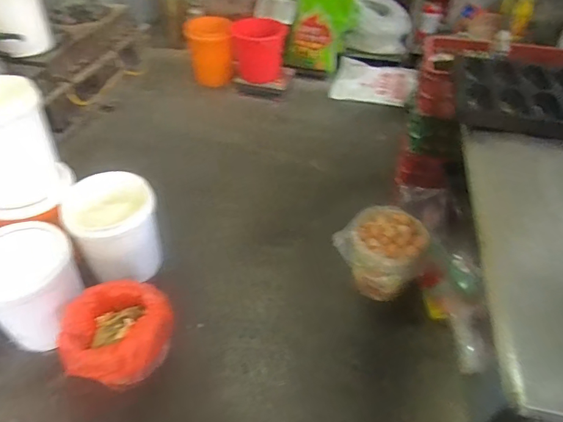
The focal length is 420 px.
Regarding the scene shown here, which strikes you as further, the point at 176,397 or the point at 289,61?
the point at 289,61

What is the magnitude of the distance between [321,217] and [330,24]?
1.221 m

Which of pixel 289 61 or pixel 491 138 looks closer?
pixel 491 138

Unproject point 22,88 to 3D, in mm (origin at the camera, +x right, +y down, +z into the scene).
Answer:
(-829, -392, 1356)

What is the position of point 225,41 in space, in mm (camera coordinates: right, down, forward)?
(-342, -1040, 2593)

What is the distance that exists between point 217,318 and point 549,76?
134.2cm

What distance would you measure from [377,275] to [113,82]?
2000 mm

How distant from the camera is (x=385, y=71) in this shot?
2.675m

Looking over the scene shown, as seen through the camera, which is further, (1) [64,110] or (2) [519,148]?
(1) [64,110]

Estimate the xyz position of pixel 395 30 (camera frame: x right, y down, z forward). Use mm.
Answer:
(700, -1107, 2592)

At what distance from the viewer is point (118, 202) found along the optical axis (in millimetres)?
1633

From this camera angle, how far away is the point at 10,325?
4.320 ft

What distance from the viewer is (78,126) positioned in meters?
2.490

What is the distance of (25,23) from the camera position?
205.9 centimetres

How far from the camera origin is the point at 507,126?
4.014 ft

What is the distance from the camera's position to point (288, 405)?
4.390ft

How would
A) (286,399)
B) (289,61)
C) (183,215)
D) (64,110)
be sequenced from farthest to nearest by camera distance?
1. (289,61)
2. (64,110)
3. (183,215)
4. (286,399)

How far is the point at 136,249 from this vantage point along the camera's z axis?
5.508 feet

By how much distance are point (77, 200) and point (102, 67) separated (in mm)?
1151

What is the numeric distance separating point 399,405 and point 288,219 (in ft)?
3.398

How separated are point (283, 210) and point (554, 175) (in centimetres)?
128.6

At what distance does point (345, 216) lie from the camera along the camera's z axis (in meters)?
2.026

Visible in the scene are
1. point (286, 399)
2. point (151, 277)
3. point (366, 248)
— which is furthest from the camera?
point (151, 277)
